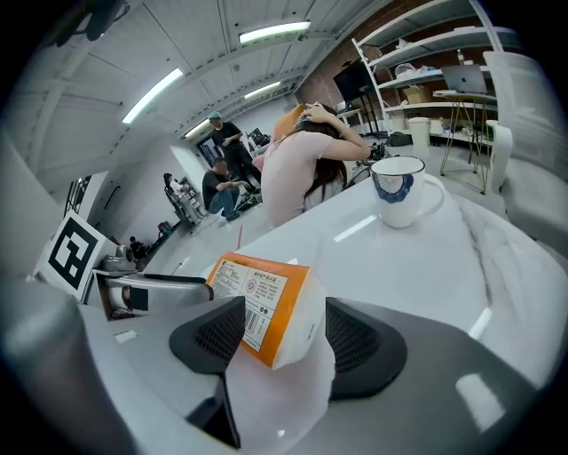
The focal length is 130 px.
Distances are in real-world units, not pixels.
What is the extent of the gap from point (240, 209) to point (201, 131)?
4392mm

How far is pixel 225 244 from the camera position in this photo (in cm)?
146.6

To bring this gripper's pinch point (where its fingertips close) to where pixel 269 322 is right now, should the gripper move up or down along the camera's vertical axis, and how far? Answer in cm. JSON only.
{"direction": "down", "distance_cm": 2.2}

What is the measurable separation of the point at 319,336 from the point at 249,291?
3.71 inches

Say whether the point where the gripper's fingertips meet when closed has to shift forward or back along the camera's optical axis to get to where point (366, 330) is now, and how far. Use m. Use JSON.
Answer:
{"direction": "back", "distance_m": 0.052}

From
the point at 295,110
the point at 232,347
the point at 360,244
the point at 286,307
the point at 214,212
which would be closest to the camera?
the point at 232,347

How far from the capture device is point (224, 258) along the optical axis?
0.191 metres

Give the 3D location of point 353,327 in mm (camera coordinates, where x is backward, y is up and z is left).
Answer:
(-61, -53, -39)

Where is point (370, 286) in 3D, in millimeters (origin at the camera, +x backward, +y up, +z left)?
(-143, -68, -108)

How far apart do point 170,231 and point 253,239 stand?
12.760ft

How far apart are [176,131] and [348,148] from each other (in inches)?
210.12

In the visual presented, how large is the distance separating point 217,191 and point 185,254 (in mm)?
1223

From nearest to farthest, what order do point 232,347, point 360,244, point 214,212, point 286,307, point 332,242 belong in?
point 232,347, point 286,307, point 360,244, point 332,242, point 214,212

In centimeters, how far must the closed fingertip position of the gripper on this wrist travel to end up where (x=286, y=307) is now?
1.3

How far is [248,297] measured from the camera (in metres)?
0.128

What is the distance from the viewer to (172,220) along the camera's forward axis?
3.607 metres

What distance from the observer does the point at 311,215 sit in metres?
0.314

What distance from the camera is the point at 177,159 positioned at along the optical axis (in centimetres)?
290.9

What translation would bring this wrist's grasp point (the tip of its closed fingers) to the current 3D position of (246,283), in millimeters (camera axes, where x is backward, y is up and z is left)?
(-34, -4, 34)

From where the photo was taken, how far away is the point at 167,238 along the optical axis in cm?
284.8

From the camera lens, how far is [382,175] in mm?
139

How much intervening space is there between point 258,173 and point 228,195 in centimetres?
90.5

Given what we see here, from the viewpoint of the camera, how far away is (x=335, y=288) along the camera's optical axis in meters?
0.164

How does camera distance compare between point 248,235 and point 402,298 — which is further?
point 248,235

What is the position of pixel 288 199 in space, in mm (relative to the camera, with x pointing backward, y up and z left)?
(-573, 141, -23)

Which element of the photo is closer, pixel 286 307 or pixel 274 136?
pixel 286 307

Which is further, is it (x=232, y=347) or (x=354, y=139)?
(x=354, y=139)
